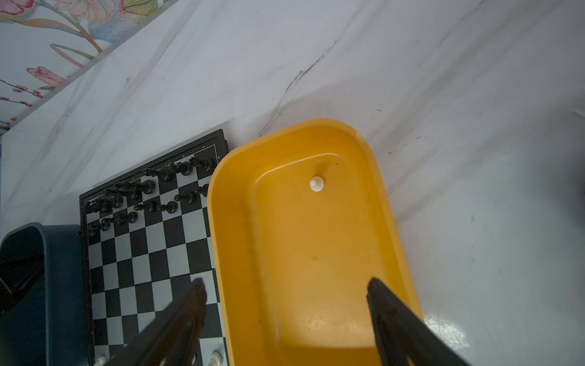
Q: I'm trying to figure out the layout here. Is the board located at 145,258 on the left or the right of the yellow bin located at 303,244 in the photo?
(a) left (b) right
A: a
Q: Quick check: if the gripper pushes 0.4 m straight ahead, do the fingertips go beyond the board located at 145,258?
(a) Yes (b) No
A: a
